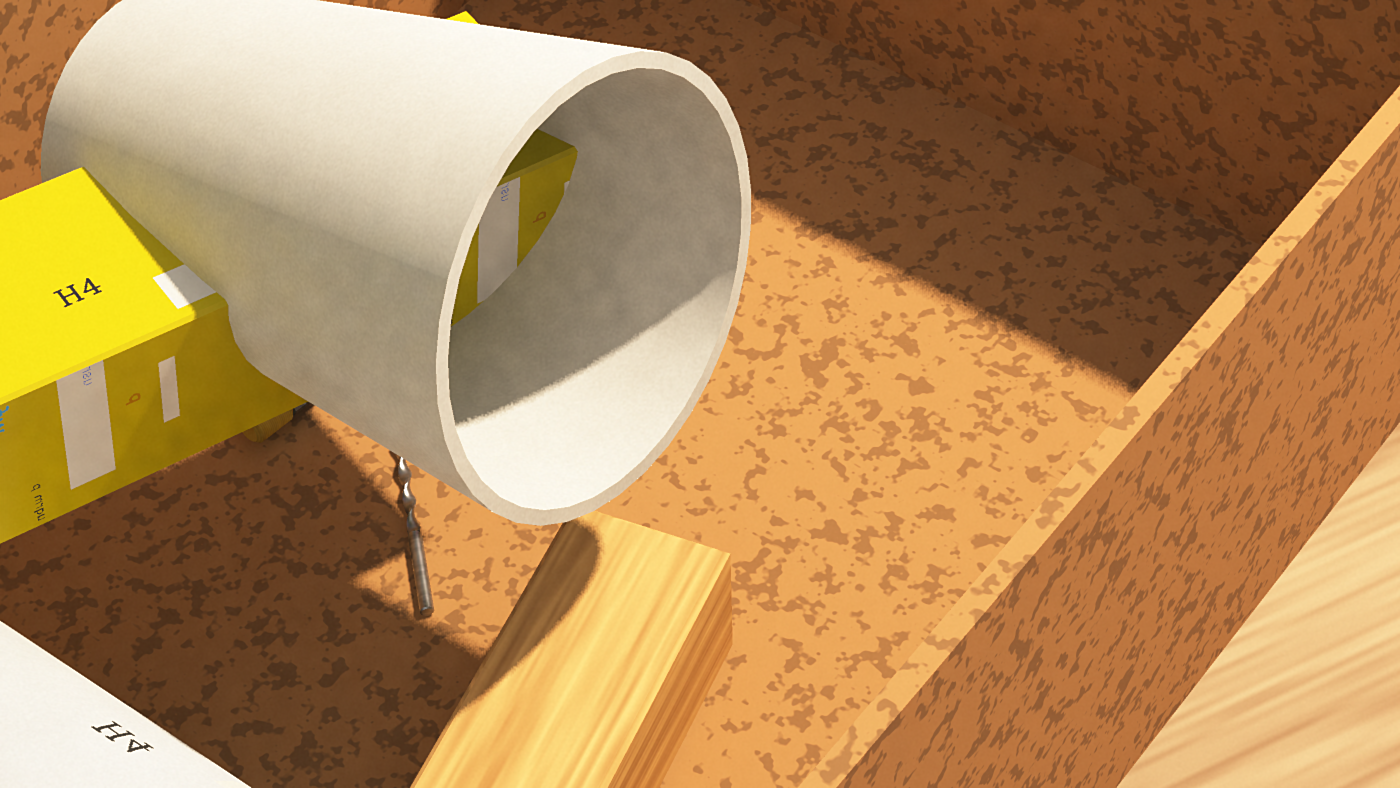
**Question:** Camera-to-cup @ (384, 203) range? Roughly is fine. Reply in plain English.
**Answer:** The camera is separated from the cup @ (384, 203) by 0.51 meters.

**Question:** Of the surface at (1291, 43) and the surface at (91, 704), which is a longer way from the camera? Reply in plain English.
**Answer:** Between the surface at (91, 704) and the surface at (1291, 43), the one that lies farther from the camera is the surface at (1291, 43).

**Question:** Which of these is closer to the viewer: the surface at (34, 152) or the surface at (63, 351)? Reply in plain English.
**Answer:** In this photo, of the surface at (34, 152) and the surface at (63, 351), the one closer to the camera is the surface at (63, 351).

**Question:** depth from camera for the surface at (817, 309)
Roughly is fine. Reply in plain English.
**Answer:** The distance from the camera to the surface at (817, 309) is 0.68 meters.

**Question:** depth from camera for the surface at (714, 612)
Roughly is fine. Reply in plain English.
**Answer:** The range from the camera to the surface at (714, 612) is 0.59 meters.

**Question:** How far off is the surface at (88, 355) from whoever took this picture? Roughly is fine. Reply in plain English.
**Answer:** The surface at (88, 355) lies at roughly 0.53 meters from the camera.

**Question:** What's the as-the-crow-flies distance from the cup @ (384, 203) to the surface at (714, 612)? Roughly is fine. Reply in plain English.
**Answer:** The surface at (714, 612) lies at a distance from the cup @ (384, 203) of about 0.13 meters.

